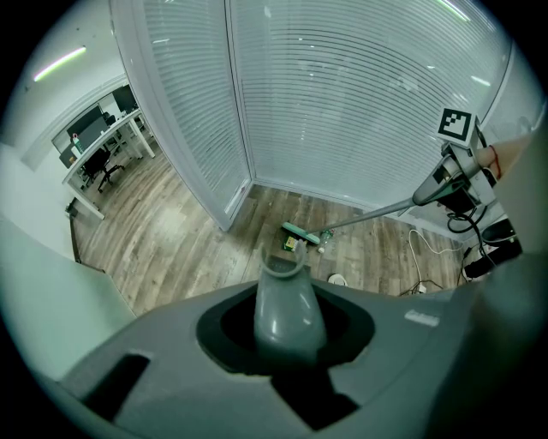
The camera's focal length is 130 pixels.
camera range to point (256, 236) (inches): 31.6
point (390, 175) observed depth (inches): 24.9
distance from camera to point (235, 275) (inches): 26.5
